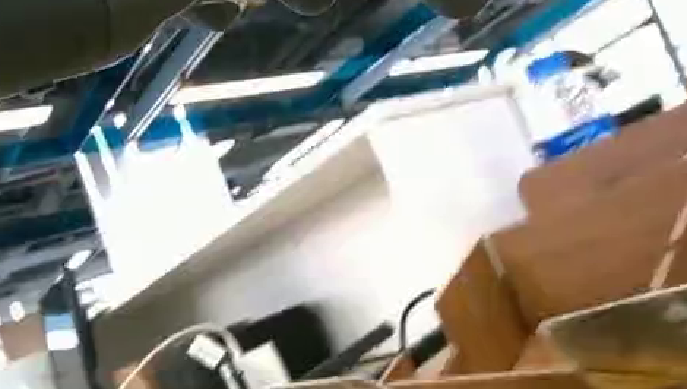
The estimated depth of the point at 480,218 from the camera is 573 mm.
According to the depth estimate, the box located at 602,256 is 252 mm from the camera.
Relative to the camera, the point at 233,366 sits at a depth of 562 mm.
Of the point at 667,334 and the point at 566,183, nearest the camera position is the point at 667,334.
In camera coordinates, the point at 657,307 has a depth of 101 mm.
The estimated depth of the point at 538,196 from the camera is 291 mm.
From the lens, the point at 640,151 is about 258 mm away.
